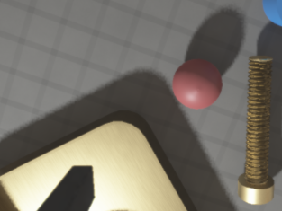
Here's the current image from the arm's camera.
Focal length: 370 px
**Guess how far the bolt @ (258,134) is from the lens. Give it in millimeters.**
~293 millimeters.

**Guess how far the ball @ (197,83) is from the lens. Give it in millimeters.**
~271 millimeters.

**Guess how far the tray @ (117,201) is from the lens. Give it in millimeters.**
~348 millimeters.

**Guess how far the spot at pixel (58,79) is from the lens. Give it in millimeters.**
~324 millimeters.

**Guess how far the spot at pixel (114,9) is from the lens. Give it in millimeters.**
~301 millimeters.

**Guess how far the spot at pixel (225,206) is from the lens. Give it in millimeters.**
~341 millimeters.

